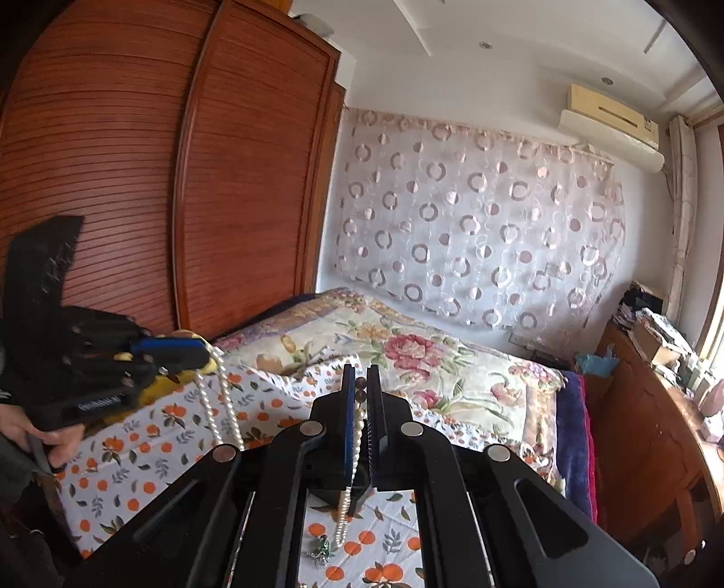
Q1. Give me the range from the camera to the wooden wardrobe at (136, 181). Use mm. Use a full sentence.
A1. From where the picture was taken, the wooden wardrobe at (136, 181) is about 583 mm away.

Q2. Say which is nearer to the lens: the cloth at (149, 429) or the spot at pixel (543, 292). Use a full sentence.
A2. Of the cloth at (149, 429) and the spot at pixel (543, 292), the shallower in depth is the cloth at (149, 429).

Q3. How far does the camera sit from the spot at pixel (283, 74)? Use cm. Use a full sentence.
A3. Looking through the camera, the spot at pixel (283, 74) is about 84.1 cm away.

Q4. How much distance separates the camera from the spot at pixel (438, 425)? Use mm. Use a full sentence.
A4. The camera sees the spot at pixel (438, 425) at a depth of 806 mm.

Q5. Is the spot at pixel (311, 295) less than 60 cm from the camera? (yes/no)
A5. No

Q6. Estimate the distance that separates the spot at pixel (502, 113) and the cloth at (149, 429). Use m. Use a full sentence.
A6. The straight-line distance between the spot at pixel (502, 113) and the cloth at (149, 429) is 2.426 m.

